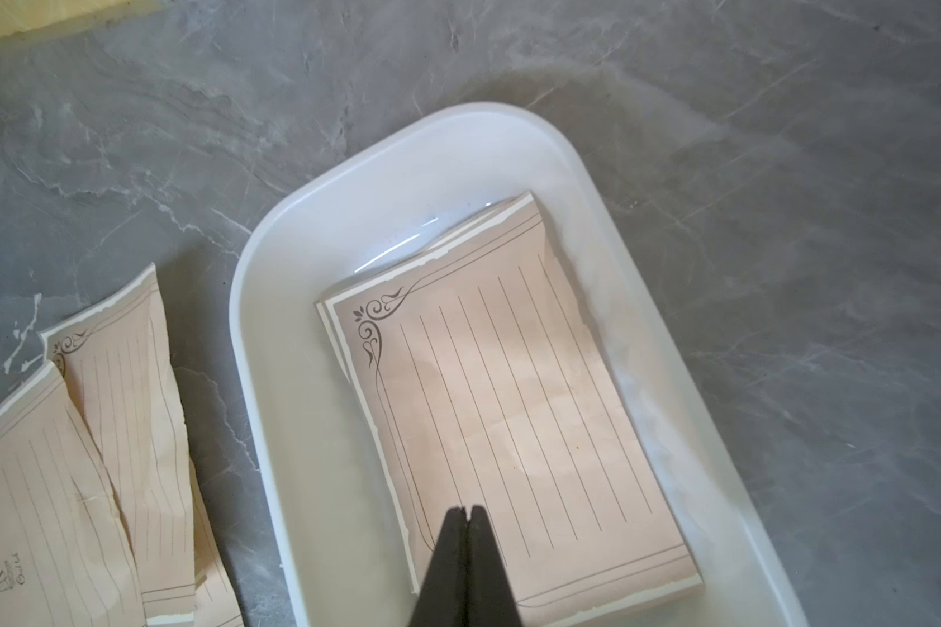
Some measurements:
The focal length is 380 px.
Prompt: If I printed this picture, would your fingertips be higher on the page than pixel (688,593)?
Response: yes

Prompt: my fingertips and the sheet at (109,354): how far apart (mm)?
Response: about 272 mm

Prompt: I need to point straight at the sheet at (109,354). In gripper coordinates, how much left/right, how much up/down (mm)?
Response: 228 mm left, 43 mm down

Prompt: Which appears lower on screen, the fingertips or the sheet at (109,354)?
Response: the fingertips

